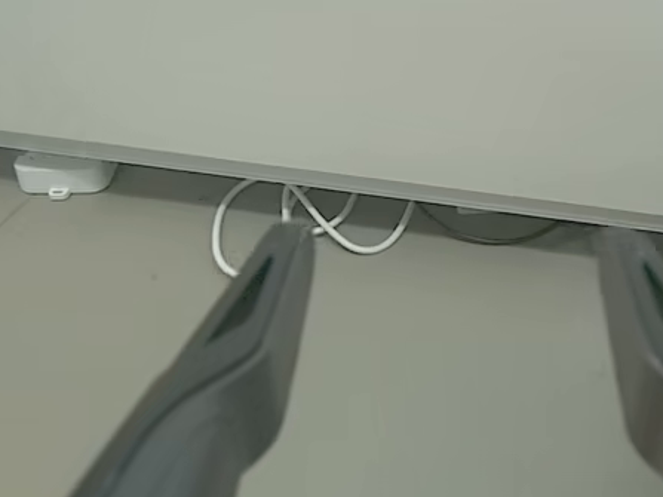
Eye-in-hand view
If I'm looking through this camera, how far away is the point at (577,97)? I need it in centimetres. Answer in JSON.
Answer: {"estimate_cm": 57.4}
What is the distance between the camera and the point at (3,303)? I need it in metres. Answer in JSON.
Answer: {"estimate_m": 0.719}
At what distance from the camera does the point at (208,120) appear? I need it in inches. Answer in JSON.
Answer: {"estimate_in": 27.7}
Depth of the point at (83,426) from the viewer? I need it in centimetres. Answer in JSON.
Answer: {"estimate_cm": 61.5}
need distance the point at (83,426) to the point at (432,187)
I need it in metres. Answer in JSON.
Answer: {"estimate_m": 0.354}
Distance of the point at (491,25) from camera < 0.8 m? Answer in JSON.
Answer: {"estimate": true}
